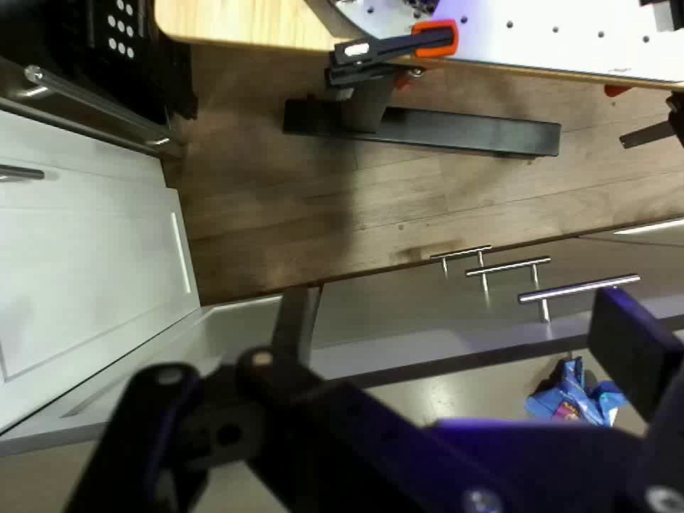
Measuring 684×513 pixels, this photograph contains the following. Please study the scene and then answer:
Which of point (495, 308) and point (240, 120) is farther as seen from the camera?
point (240, 120)

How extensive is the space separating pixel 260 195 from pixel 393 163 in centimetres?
35.7

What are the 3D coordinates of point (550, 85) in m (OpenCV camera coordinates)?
(0.539, -0.444, 1.341)

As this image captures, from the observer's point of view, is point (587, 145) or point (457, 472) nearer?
point (457, 472)

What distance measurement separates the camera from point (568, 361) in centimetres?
41.7

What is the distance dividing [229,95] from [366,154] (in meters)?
0.382

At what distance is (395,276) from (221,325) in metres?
0.407

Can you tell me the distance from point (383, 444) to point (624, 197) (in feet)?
4.898

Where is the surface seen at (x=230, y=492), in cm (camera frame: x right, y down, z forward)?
(-9.1, 19.4, 43.1)

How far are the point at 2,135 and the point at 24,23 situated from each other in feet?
0.456

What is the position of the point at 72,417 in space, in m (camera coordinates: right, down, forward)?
(-0.260, 0.155, 0.512)

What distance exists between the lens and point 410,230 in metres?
1.374

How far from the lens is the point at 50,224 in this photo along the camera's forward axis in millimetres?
711

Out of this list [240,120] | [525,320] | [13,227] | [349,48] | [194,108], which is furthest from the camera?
[240,120]

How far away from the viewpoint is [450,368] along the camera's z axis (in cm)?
43.1

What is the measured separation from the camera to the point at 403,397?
1.388 feet

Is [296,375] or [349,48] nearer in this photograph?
[296,375]

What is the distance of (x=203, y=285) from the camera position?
137.8cm

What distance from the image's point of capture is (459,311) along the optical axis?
663 millimetres

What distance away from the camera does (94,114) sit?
33.91 inches

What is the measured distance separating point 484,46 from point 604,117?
3.527 ft

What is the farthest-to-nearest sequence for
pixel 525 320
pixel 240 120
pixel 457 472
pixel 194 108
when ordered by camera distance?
pixel 240 120 → pixel 194 108 → pixel 525 320 → pixel 457 472

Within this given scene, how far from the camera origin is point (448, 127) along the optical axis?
1290 mm
